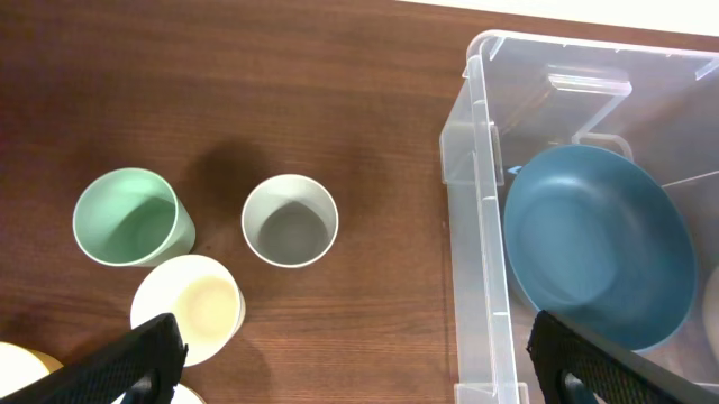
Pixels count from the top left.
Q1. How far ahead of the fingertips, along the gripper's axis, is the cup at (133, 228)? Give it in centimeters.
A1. 22.8cm.

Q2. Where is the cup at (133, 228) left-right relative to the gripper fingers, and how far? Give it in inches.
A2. 8.5in to the left.

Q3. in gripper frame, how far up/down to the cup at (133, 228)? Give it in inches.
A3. 4.0in down.

